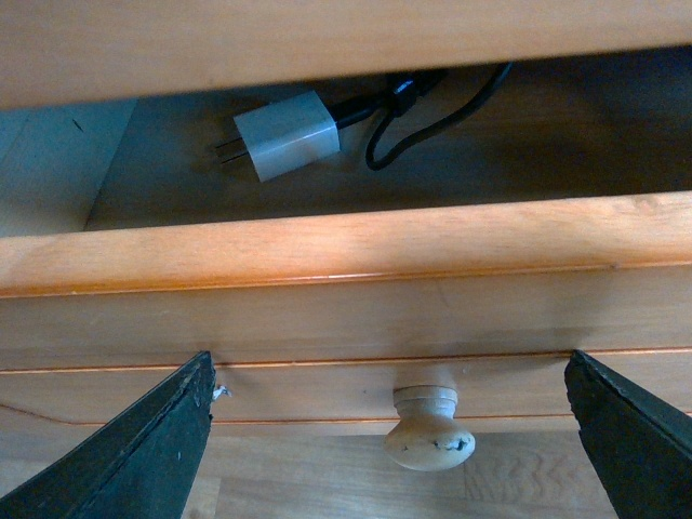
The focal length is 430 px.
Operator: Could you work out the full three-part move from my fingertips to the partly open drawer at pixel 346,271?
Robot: left: 0.3 inches, up: 1.3 inches, back: 0.6 inches
